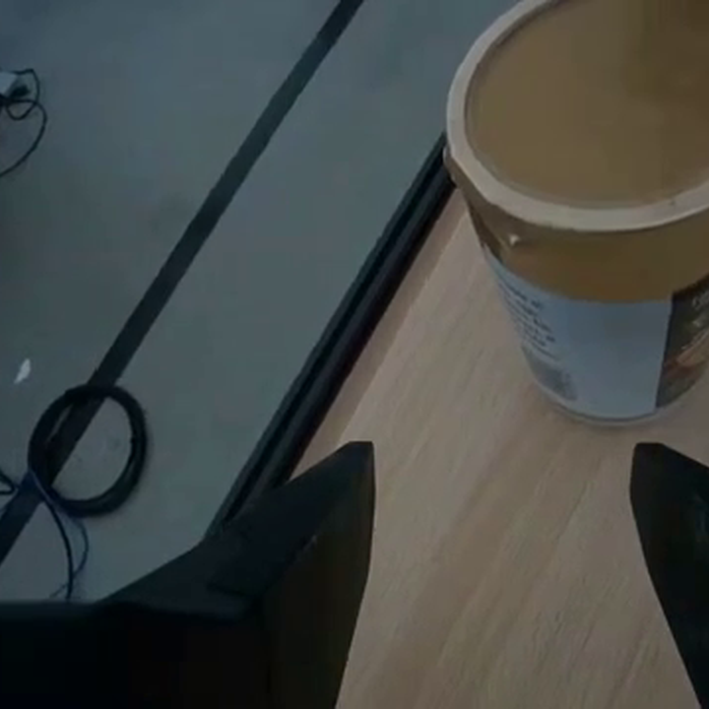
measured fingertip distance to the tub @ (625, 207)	1.9in.
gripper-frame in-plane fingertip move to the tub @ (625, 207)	Right: 0.7in / up: 1.7in.
